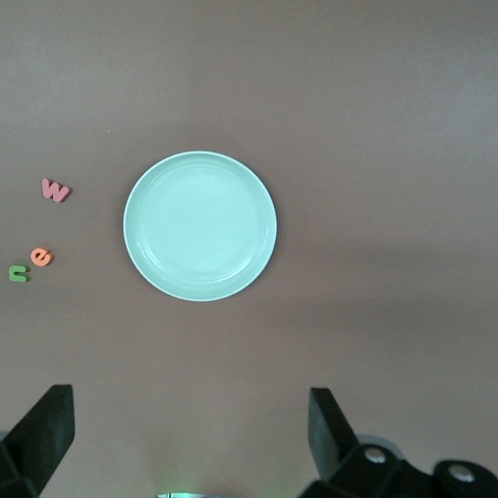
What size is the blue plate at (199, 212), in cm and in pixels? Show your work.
Actual size: about 19.8 cm
Opposite edges: (123, 226), (276, 226)
Size in pixels = 276 - 123 = 153 px
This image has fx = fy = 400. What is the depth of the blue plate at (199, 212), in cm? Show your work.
Depth = focal length * actual size / size in pixels = 400 * 19.8 / 153 = 51.8 cm
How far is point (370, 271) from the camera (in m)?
0.557
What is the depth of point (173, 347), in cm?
59.0
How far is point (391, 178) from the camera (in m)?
0.527
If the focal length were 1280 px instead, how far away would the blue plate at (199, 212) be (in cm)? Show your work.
Depth = focal length * actual size / size in pixels = 1280 * 19.8 / 153 = 165.6 cm
